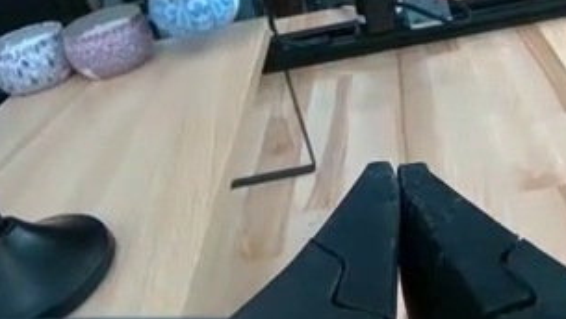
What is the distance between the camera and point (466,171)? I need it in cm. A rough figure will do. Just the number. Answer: 48
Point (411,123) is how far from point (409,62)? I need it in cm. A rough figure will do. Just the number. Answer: 13
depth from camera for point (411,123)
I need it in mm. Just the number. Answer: 560
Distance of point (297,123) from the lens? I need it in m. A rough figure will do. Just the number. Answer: 0.62
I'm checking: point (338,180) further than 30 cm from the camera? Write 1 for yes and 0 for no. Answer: 1
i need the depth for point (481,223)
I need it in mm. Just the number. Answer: 79
